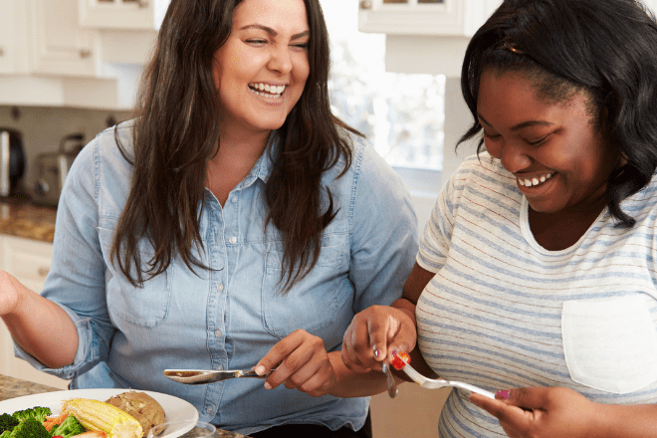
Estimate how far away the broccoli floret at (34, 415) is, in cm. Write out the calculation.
Edge pixels: (13, 412), (50, 415)
True span ≈ 4.9 cm
Span in pixels = √((50 - 13)² + (415 - 412)²) = 37 px
Focal length ≈ 820 px
Distance = focal length × true span / span in pixels = 820 × 4.9 / 37 = 108.6 cm
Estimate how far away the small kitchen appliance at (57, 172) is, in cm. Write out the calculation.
Edge pixels: (73, 133), (41, 205)
True span ≈ 31.8 cm
Span in pixels = √((73 - 41)² + (205 - 133)²) = 79 px
Distance = focal length × true span / span in pixels = 820 × 31.8 / 79 = 330.1 cm
